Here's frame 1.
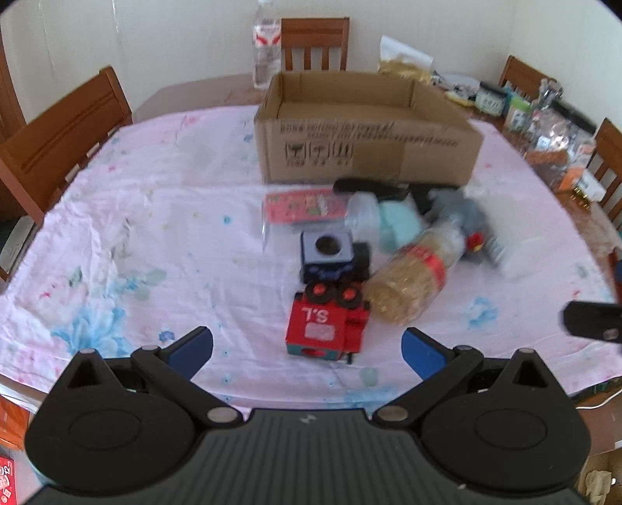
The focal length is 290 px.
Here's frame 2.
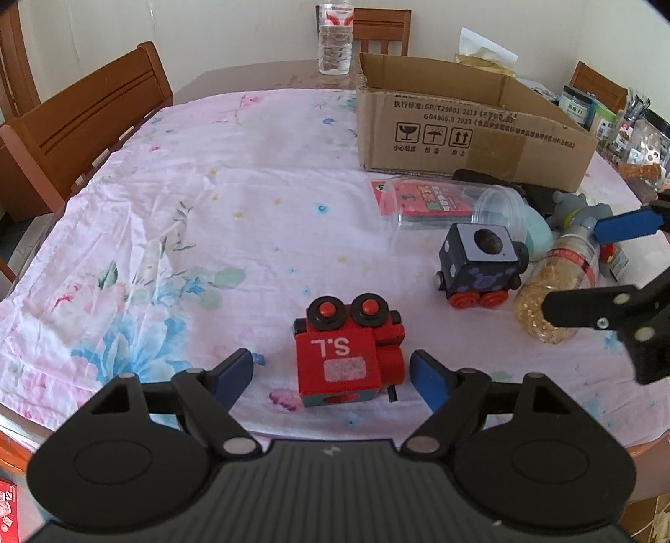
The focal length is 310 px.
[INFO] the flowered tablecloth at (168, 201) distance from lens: 24.3 centimeters
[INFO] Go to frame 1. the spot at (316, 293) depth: 19.1 centimeters
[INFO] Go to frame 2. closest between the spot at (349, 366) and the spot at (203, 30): the spot at (349, 366)
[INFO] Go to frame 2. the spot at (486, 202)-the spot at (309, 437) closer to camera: the spot at (309, 437)
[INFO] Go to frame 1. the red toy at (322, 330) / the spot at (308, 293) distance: 2.8 centimeters
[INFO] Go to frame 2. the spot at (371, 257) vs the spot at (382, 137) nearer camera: the spot at (371, 257)
